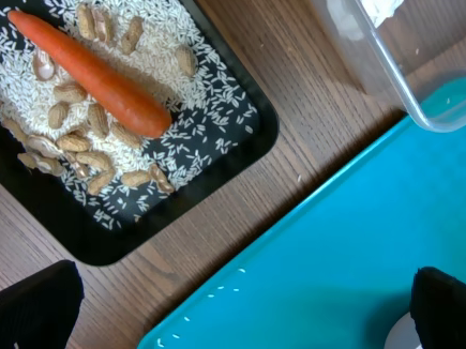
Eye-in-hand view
The lateral shift required before the jaws line up with the teal tray located at (462,202) is 19.3 cm right.
The lateral shift required before the jaws line up with the carrot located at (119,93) is 9.0 cm left.
The lateral shift required before the jaws line up with the black tray located at (98,245) is 12.2 cm left.
Only counting the approach direction, the carrot is forward of the fingertip plane by 17.0 cm.
To be level with the black tray located at (98,245), the gripper must still advance 15.2 cm.
The forward distance from the fingertips along the tool axis to the teal tray located at (462,202) is 19.0 cm.
